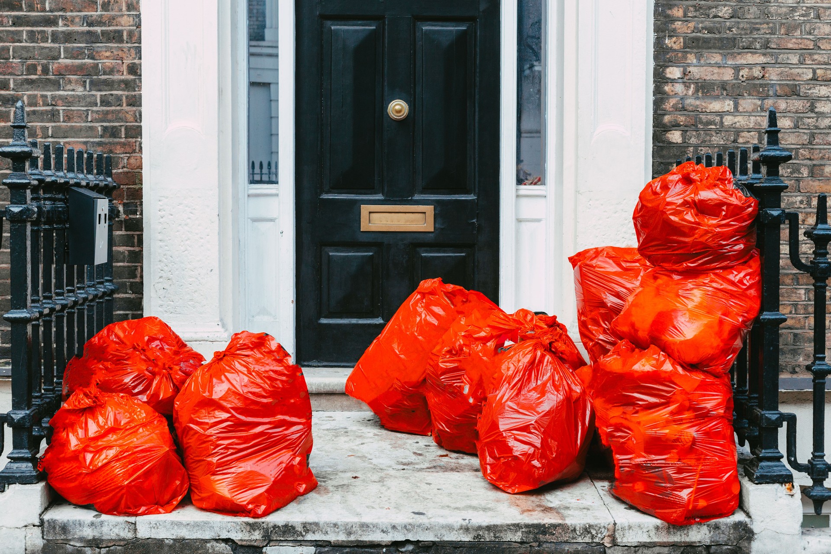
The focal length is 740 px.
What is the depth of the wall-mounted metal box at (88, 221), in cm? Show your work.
Endpoints: (85, 188), (85, 264)
Real size ≈ 33.8 cm
Size in the image = 264 - 188 = 76 px
Distance from the camera = focal length * real size / size in the image = 740 * 33.8 / 76 = 329.1 cm
